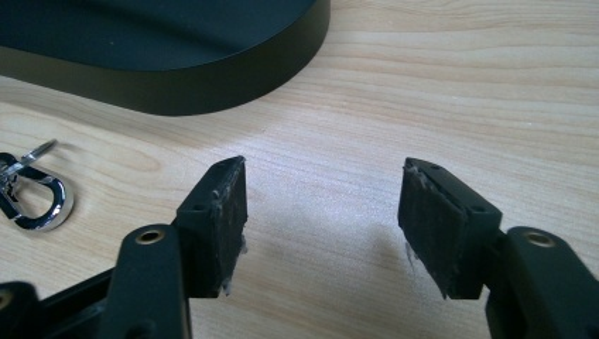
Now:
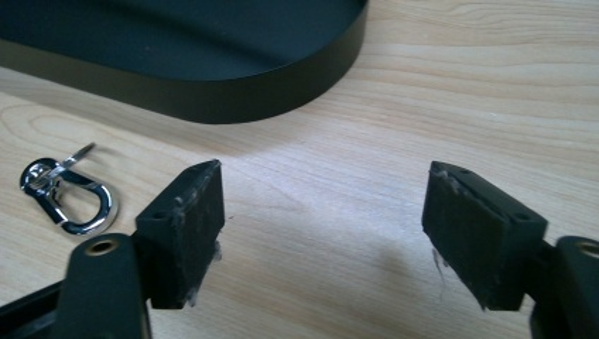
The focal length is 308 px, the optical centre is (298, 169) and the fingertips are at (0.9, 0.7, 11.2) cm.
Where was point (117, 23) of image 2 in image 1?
[84, 19]
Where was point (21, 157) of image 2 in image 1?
out of view
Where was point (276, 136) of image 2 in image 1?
[236, 126]
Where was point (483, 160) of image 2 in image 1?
[443, 143]
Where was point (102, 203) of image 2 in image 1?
[56, 197]
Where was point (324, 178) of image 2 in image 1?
[282, 166]
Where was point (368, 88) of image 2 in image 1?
[330, 76]
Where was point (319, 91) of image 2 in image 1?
[283, 78]
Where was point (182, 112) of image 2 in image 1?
[145, 105]
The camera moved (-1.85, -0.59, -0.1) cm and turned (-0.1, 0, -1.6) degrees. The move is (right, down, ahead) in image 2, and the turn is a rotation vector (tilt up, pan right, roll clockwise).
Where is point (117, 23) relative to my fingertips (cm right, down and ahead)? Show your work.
Same point in image 1: (84, 19)
Lens distortion: small
With the camera's turn undone = (84, 19) rotated by (0.1, 0, 1.6) degrees = (88, 12)
Shift in x = 88 - 117 = -29 px
Pixels from centre = 88 - 298 = -210 px
Depth = (focal length × move right - pixels from centre × move ahead) / shift = (308 × (-1.85) - (-210) × (-0.1)) / (-29) = (-569.8 - 21) / (-29) = -590.8 / (-29) = 20.4 cm
Right of the camera ≈ -12.1 cm
Down from the camera ≈ -9.8 cm
Offset = (right, down, depth) - fingertips = (-12.1, -9.8, 20.4) - (0.9, 0.7, 11.2) = (-13.0, -10.5, 9.2) cm
Between the fingers? no
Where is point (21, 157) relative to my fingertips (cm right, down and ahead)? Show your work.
Same point in image 1: out of view, so can't triangulate
Estimated depth ≈ 15.1 cm
Right of the camera = (x - centre x) × depth / focal length = (21 - 298) × 15.1 / 308 = -13.6 cm
Down from the camera = (y - centre y) × depth / focal length = (157 - 169) × 15.1 / 308 = -0.6 cm
Offset = (right, down, depth) - fingertips = (-13.6, -0.6, 15.1) - (0.9, 0.7, 11.2) = (-14.5, -1.3, 3.9) cm
Between the fingers? no
